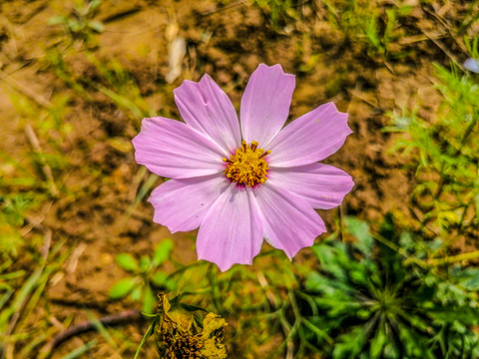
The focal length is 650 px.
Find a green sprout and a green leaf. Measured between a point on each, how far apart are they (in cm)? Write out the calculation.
Green sprout: at (144, 277), depth ≈ 26.1 cm
Green leaf: at (360, 234), depth ≈ 26.8 cm
Gap across the image ≈ 9.1 cm
Depth gap = 26.8 − 26.1 = 0.7 cm
Distance = √(gap across the image² + depth gap²) = √(9.1² + 0.7²) = 9.1 cm
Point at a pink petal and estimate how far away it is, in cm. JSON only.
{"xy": [176, 150], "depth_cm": 20.5}
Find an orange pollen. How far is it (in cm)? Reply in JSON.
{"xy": [247, 165], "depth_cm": 21.2}
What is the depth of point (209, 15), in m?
0.30
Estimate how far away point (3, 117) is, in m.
0.29
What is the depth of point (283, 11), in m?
0.30
